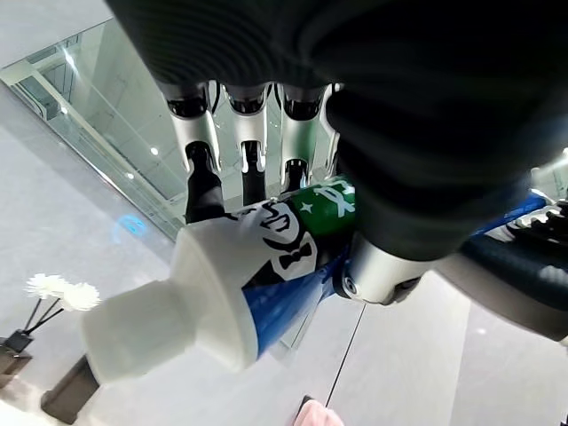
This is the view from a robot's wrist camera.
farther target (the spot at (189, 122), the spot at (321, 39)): The spot at (189, 122)
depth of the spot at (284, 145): 15.2 centimetres
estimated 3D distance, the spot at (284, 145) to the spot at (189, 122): 5.0 centimetres
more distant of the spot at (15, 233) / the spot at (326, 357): The spot at (326, 357)
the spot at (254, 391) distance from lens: 66.7 centimetres
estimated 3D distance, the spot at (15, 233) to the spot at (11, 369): 22.6 centimetres
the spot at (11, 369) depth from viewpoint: 43.3 centimetres
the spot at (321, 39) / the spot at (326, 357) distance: 88.9 centimetres
